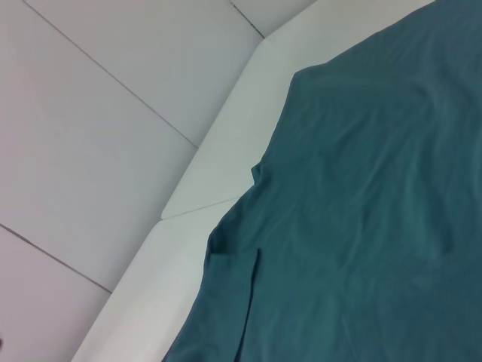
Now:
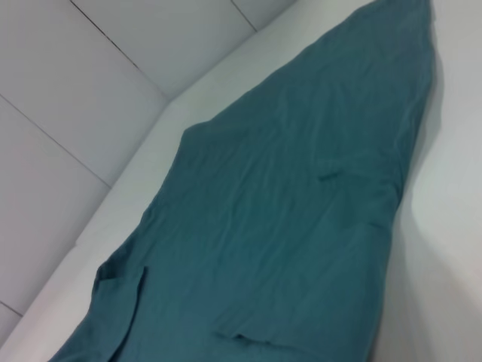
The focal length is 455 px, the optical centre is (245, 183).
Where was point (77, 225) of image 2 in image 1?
[162, 192]
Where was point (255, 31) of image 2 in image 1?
out of view
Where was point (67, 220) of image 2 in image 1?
[152, 187]
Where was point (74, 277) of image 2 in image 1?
[159, 272]
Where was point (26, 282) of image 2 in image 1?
[113, 255]
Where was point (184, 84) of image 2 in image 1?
[279, 18]
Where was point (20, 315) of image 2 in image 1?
[109, 291]
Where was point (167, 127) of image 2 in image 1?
[259, 80]
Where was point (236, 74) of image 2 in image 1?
[350, 26]
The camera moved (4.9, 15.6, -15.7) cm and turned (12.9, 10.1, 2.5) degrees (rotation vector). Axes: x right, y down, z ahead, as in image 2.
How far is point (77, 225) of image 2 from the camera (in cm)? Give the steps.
Same point in image 1: (162, 192)
Lens distortion: small
Corrected for the turn = (162, 192) rotated by (-12.9, -10.1, -2.5) degrees = (74, 306)
Parallax in y = 306 - 225 = 81 px
Pixels from centre = 306 - 183 = 123 px
Depth = (focal length · move down - pixels from centre · move ahead) / parallax = (455 · 15.6 - 123 · (-15.7)) / 81 = (7098 - (-1931.1)) / 81 = 9029.1 / 81 = 111.5 cm
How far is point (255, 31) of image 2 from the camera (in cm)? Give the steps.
Same point in image 1: out of view, so can't triangulate
Estimated depth ≈ 121.2 cm
